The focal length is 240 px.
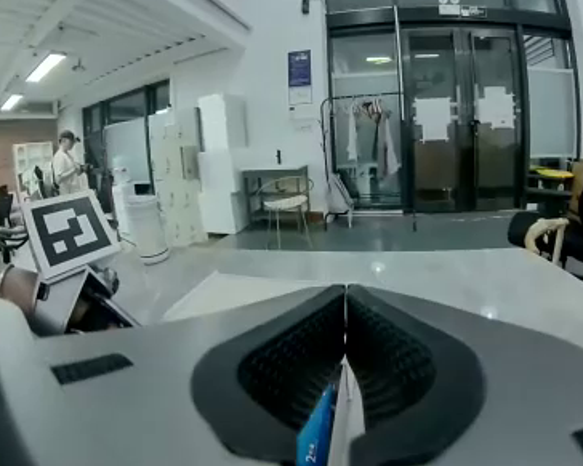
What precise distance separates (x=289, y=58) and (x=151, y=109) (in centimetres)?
286.3

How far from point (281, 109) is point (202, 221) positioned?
169.4 centimetres

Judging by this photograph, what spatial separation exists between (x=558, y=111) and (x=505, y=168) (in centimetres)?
114.3

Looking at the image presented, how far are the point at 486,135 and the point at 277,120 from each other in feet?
8.542

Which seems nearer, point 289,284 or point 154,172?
point 289,284

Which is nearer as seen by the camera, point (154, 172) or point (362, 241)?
point (362, 241)

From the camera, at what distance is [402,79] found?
2.252 meters

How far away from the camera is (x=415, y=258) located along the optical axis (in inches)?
20.84

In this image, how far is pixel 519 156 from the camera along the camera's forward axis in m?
2.068

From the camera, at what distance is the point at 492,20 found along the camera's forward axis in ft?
4.932

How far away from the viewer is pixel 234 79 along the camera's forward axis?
274.7cm

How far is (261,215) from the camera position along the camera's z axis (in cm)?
312.8

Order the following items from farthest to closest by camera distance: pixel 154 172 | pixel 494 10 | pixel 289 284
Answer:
pixel 154 172
pixel 494 10
pixel 289 284

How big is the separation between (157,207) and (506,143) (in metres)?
3.422

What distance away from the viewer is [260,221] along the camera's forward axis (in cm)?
317.2

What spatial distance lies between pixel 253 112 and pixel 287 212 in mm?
1312

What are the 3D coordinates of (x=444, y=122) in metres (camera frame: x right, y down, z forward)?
(1.793, -1.261, 2.280)

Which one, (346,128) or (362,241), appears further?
(346,128)

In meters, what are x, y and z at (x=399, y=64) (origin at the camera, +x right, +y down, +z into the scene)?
(1.215, -1.948, 2.186)

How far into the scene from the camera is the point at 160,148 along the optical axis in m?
3.035

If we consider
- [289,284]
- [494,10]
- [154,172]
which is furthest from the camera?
[154,172]

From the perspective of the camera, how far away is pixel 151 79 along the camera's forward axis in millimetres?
3294

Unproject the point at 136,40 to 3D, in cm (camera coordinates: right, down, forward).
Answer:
(-227.5, -238.9, 248.8)
